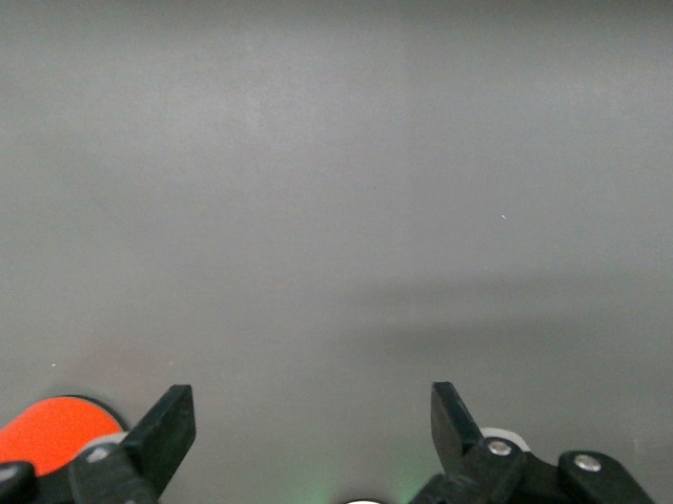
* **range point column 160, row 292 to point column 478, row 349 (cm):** 49.5
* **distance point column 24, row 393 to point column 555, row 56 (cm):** 94.1
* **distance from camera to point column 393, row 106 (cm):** 56.1
